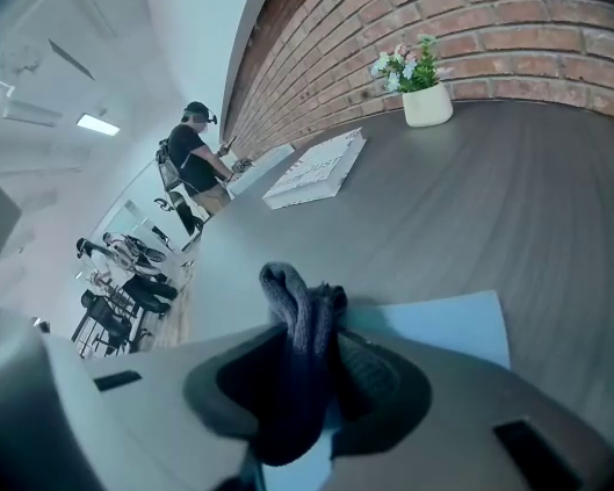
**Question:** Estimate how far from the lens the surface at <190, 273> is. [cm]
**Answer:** 275.2 cm

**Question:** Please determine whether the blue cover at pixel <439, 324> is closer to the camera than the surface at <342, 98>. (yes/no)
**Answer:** yes

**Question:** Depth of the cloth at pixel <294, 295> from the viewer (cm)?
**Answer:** 9.5 cm

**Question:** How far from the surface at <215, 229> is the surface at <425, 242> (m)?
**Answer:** 0.609 m

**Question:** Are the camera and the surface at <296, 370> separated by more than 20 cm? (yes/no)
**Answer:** no

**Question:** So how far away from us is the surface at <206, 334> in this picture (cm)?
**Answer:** 21.0 cm

